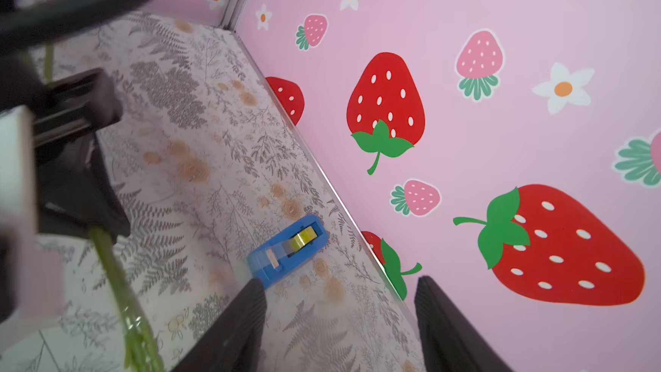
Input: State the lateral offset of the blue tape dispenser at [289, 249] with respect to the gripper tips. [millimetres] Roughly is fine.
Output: Just about 79 mm left.
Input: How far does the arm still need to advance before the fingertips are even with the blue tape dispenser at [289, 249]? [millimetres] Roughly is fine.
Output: Close to 209 mm.
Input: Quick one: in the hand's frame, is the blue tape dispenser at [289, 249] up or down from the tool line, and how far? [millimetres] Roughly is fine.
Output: The gripper should go 199 mm down.
